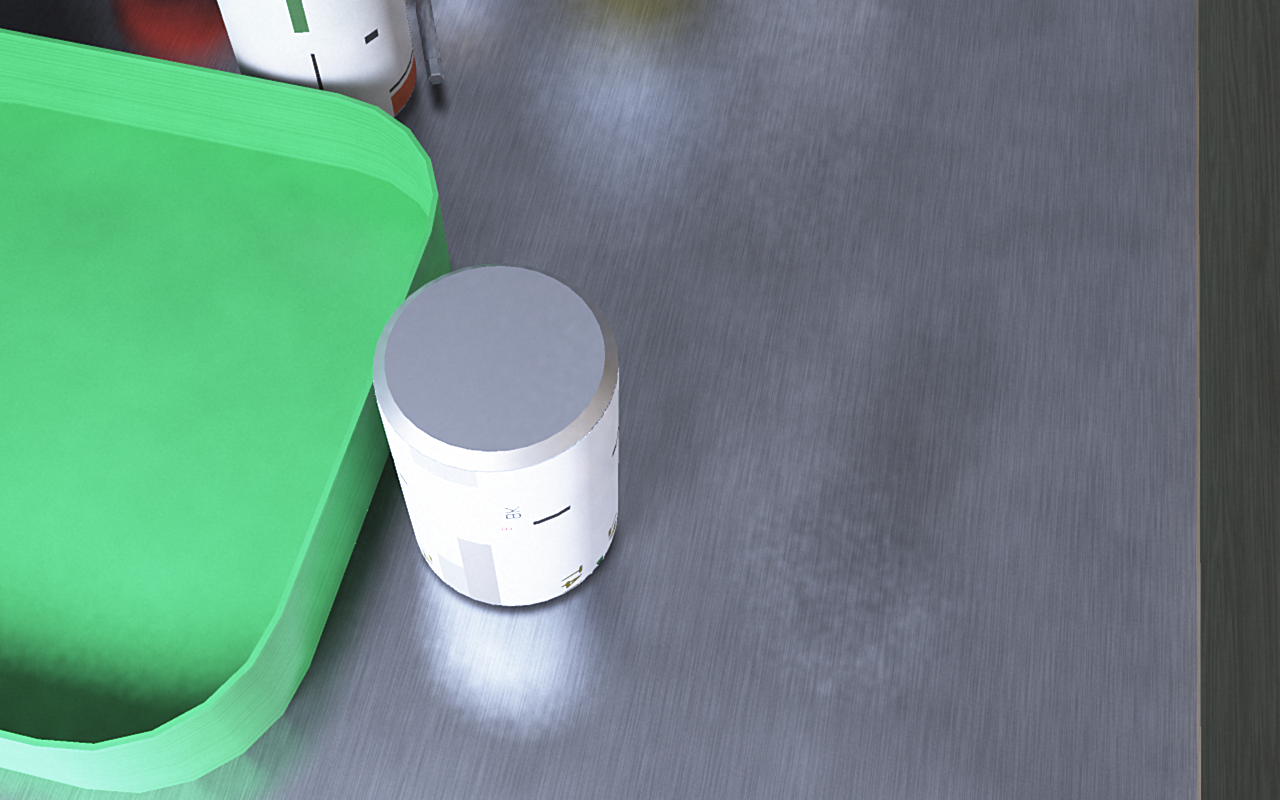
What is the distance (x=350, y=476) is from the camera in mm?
483

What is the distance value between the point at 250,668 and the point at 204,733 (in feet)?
0.09

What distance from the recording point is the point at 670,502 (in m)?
0.52

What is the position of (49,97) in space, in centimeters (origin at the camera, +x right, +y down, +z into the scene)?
(-25.2, -12.9, 59.6)

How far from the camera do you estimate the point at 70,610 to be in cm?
48.7

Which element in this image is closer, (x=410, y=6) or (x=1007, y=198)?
(x=1007, y=198)

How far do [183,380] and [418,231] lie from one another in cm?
11.1

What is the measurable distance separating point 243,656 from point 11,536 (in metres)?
0.10

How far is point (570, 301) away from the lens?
0.43 m

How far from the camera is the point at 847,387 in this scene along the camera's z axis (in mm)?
543

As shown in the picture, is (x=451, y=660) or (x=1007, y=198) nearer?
(x=451, y=660)

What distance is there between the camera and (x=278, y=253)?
0.57 meters

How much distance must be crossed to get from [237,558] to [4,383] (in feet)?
0.40

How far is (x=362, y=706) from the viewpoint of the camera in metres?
0.47

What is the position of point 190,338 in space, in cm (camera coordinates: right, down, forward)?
(-17.6, -2.4, 54.6)

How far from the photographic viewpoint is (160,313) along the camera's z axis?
55.1 centimetres

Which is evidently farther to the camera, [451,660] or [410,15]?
[410,15]

